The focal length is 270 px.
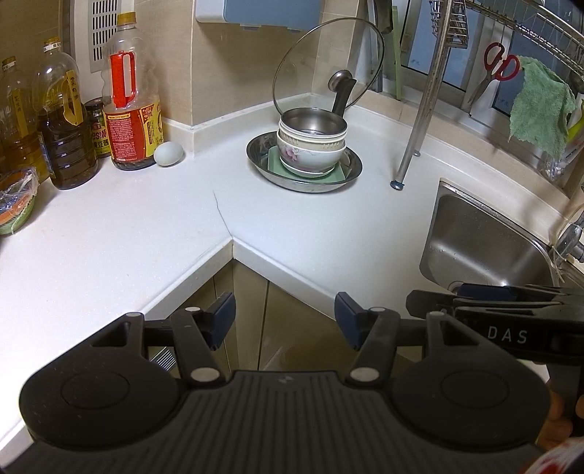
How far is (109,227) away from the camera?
337 mm

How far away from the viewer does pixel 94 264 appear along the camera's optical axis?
0.286 m

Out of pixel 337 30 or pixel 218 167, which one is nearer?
pixel 218 167

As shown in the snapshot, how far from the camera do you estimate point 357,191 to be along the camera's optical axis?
0.479 meters

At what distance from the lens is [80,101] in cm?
32.4

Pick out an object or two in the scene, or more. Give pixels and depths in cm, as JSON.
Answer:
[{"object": "counter", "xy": [292, 226], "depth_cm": 38.4}]

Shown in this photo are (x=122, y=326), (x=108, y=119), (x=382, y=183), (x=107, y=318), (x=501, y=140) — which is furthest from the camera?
(x=501, y=140)

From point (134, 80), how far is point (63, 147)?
0.567ft

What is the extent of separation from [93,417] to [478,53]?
3.226 feet

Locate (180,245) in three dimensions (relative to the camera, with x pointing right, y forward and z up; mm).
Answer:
(-135, 332, -19)

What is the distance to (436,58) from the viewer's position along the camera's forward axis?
331mm

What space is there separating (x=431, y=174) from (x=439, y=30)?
371mm

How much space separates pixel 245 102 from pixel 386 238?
0.424 meters

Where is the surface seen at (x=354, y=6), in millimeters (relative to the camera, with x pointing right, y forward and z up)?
(195, 549, 629)

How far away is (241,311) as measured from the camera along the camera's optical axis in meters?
0.522

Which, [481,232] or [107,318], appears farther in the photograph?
[481,232]

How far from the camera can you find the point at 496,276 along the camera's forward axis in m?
0.596

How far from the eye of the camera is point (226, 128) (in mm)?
534
